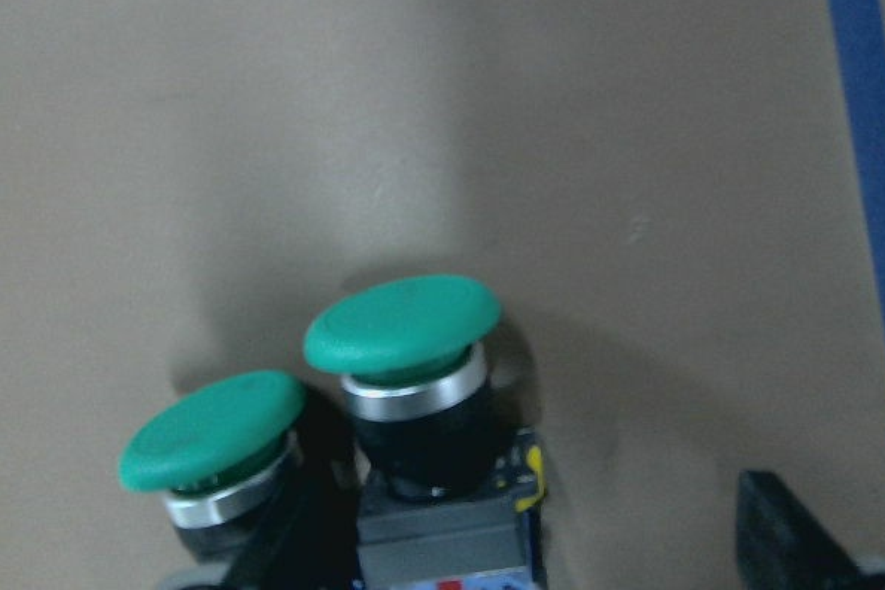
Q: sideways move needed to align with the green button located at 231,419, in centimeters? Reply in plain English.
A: Should be 6.1 cm to the left.
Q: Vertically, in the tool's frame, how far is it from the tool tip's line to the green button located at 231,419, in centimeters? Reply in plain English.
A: Move 2.4 cm up.
